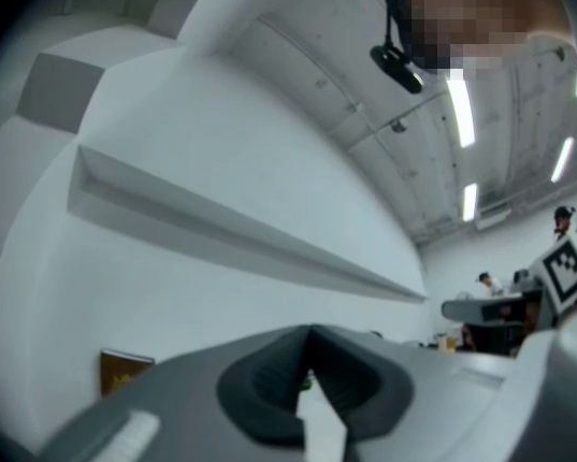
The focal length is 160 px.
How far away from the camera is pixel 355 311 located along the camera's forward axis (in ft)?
3.27

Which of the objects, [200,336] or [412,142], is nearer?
[200,336]

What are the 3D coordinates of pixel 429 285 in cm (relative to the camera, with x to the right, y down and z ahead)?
(380.3, 143.4, 328.9)

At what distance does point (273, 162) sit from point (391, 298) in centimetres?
183.4

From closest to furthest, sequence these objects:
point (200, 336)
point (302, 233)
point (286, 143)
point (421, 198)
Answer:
point (200, 336) → point (302, 233) → point (286, 143) → point (421, 198)

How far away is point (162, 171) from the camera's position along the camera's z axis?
41.9 centimetres

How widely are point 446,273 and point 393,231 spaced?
3051 mm

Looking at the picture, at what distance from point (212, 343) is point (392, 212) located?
3.15m

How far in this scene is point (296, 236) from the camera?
0.68m

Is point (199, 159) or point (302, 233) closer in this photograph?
point (199, 159)

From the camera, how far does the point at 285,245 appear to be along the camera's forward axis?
2.462 ft

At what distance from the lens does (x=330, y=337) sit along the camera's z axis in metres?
0.08

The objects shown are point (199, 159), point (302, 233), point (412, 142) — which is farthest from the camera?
point (412, 142)

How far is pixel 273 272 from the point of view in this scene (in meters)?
0.72

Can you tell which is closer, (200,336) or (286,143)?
(200,336)

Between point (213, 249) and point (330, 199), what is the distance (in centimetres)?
76.4

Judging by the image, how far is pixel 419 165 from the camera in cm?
207.6

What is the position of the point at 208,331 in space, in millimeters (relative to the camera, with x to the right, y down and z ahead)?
(-274, 328, 462)

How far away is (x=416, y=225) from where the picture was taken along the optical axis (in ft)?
10.09

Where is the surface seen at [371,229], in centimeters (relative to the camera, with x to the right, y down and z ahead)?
(75.9, -2.3, 137.4)

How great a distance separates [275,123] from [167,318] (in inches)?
45.59

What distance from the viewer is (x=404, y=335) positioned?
1.47m

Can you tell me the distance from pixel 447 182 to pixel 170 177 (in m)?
3.83
